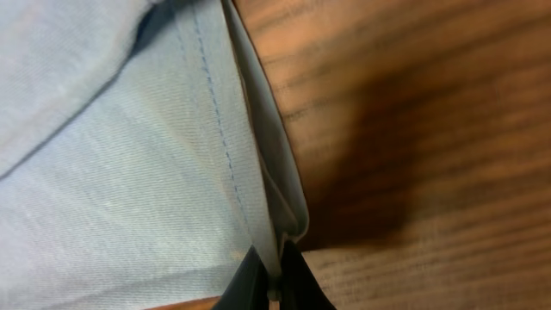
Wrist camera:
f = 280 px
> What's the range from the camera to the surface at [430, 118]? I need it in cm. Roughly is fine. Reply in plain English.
From where the picture was taken, the surface at [430, 118] is about 8 cm away.
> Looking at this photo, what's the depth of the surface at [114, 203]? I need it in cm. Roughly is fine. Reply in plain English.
The range from the camera to the surface at [114, 203] is 12 cm.
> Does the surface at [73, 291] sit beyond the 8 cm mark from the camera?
yep
